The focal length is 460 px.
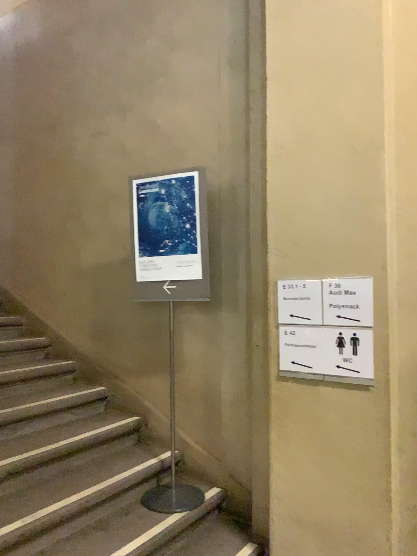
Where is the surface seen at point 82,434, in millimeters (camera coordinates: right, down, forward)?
(-727, 906, 2650)

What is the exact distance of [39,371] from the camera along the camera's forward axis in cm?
313

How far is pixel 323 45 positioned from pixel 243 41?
769 mm

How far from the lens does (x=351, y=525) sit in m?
1.97

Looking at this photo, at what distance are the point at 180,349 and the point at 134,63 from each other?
2.00 meters

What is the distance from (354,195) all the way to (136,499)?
1.91 meters

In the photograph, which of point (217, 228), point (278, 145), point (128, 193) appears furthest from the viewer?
point (128, 193)

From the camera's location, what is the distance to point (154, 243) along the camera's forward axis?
2635 millimetres

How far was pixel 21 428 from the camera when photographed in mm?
2609

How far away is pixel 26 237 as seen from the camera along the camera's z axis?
12.6 ft

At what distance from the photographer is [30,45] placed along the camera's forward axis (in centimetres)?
387

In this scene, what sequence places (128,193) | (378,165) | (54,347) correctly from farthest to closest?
1. (54,347)
2. (128,193)
3. (378,165)

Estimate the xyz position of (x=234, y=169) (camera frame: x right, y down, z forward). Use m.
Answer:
(0.15, -0.64, 2.74)

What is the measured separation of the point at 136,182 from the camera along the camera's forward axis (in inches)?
105

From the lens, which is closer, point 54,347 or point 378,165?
point 378,165

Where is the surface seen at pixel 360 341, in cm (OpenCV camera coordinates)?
(65, 28, 198)

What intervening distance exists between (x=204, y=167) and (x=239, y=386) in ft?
4.41

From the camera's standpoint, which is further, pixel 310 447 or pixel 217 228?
pixel 217 228

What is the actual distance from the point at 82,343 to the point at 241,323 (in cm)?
137

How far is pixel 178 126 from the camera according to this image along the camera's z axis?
9.83 feet

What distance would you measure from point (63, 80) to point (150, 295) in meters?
2.06

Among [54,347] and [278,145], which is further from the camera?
[54,347]

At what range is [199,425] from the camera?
283 centimetres
